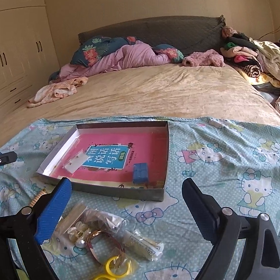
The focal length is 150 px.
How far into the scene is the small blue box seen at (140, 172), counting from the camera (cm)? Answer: Close to 28.8 cm.
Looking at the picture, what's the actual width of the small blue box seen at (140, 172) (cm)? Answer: I'd put it at 2.9 cm.
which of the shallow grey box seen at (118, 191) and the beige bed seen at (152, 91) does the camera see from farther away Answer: The beige bed is further away.
